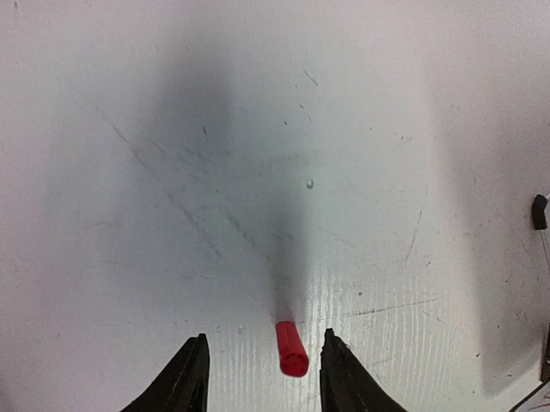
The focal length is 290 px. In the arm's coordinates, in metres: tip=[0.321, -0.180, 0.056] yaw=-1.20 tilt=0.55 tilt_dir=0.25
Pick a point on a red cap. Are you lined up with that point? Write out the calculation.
Red cap: pixel (290, 348)
Where the gripper would land: (261, 308)
Error right in the picture ≈ 0.011 m
Error up in the picture ≈ -0.010 m
Picture right, in the arm's axes = (cos(yaw), sin(yaw)) = (cos(-1.20), sin(-1.20)) = (0.362, -0.932)
Picture up, in the arm's axes = (-sin(yaw), cos(yaw)) = (0.932, 0.362)
Move = error right × picture right + error up × picture up = 0.011 × (0.362, -0.932) + (-0.010) × (0.932, 0.362) = (-0.005, -0.014) m
New position = tip + move = (0.321, -0.180) + (-0.005, -0.014) = (0.316, -0.194) m
Length of the move = √((-0.005)² + (-0.014)²) = 0.015 m
Lined up (within 0.02 m)? 0.015 < 0.02, so yes
